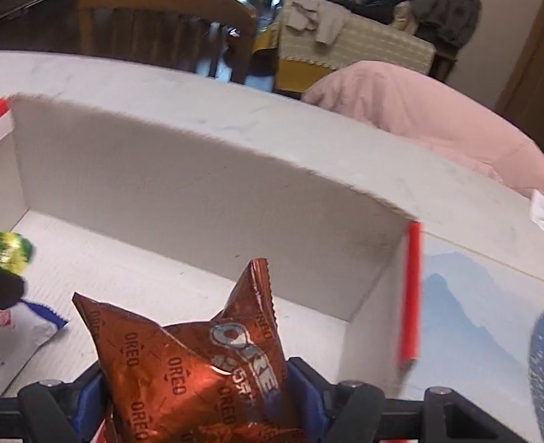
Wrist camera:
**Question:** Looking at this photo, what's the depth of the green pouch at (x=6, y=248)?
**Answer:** About 16.0cm

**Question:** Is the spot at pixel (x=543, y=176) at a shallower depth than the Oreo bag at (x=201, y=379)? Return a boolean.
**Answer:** False

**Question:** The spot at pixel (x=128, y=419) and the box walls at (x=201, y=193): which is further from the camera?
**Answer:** The box walls at (x=201, y=193)

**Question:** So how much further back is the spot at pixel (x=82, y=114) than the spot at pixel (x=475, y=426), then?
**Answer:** About 15.7cm

